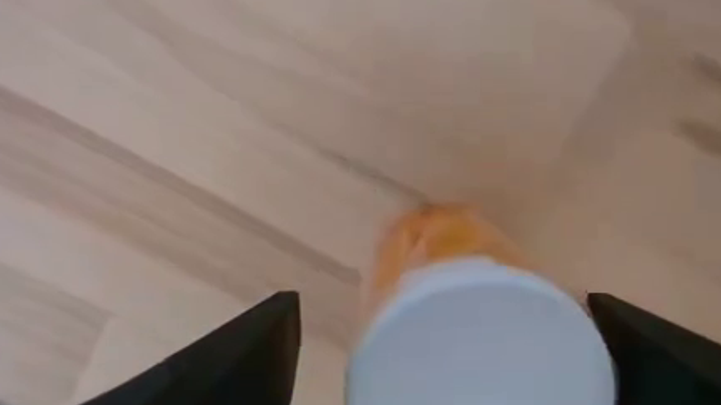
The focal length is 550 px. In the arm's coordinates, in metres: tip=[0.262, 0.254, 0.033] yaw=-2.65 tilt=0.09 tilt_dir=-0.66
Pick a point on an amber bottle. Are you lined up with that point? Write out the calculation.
Amber bottle: pixel (475, 363)
Where the gripper would land: (451, 310)
Gap right in the image ≈ 0.004 m
Gap up in the image ≈ -0.003 m
Image right, in the arm's axes = (cos(yaw), sin(yaw)) = (cos(-2.65), sin(-2.65)) = (-0.882, -0.472)
Image up, in the arm's axes = (-sin(yaw), cos(yaw)) = (0.472, -0.882)
Move = gap right * image right + gap up * image up = 0.004 * (-0.882, -0.472) + (-0.003) * (0.472, -0.882) = (-0.005, 0.001) m
Target = tip + move = (0.262, 0.254) + (-0.005, 0.001) = (0.257, 0.255) m
Length of the move = sqrt((-0.005)^2 + 0.001^2) = 0.005 m
Lined up (within 0.02 m)? 0.005 < 0.02, so yes
